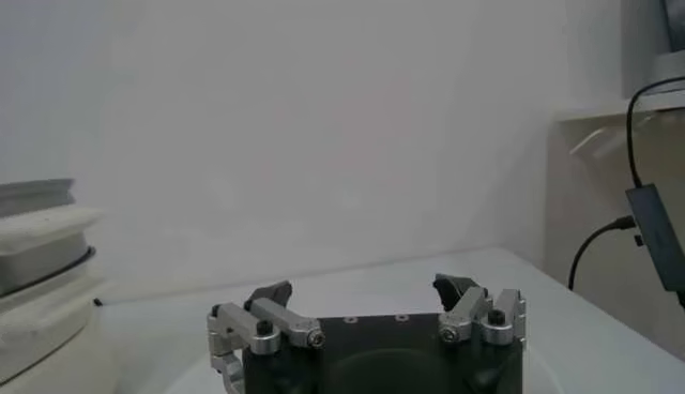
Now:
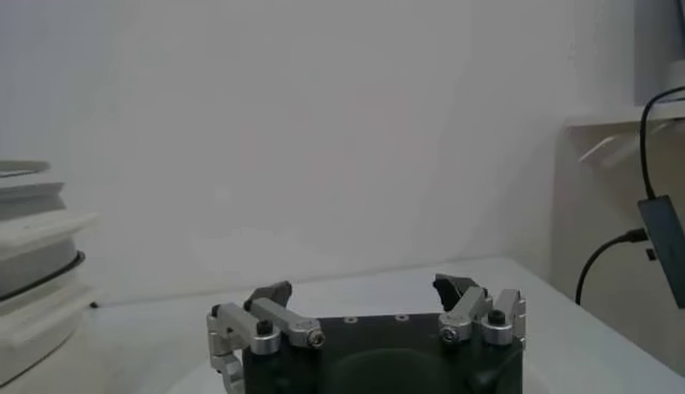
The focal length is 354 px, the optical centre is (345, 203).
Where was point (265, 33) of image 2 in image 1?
[264, 32]
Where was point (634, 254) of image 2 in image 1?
[623, 240]
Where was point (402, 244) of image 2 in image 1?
[400, 237]
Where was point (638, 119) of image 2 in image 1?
[624, 111]
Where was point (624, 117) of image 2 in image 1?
[612, 109]
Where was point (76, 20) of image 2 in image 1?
[76, 21]
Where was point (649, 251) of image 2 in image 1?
[637, 237]
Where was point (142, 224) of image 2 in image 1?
[144, 222]
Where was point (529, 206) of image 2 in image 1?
[522, 197]
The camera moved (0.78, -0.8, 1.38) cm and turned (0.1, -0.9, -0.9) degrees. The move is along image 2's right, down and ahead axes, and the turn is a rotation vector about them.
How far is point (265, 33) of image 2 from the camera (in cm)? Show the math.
Match in image 1: (264, 32)
Lens distortion: small
Without the rotation = (264, 32) rotated by (-0.1, 0.9, 0.9) degrees = (273, 32)
Shift in x = 273 - 265 = 8 px, too small to triangulate
Depth by eye ≈ 54.9 cm
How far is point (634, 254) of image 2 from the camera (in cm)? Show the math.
Match in image 1: (623, 240)
Lens distortion: small
Without the rotation = (623, 240) rotated by (-0.1, 0.9, 0.9) degrees = (632, 246)
Shift in y = 246 - 254 = -8 px, too small to triangulate
Depth by eye ≈ 52.3 cm
